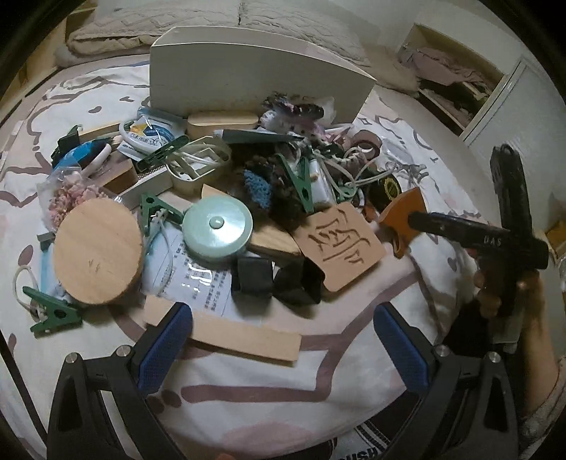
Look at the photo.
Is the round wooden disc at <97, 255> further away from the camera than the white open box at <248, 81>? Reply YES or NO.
NO
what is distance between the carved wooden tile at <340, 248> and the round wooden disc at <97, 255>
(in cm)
It comes to 17.0 centimeters.
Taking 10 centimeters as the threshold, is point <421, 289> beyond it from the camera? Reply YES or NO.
YES
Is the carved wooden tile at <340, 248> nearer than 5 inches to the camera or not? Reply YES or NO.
NO
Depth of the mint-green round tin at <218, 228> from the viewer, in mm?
I'd estimate 137 millimeters.
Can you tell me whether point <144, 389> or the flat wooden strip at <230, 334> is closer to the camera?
Point <144, 389>, it seems.
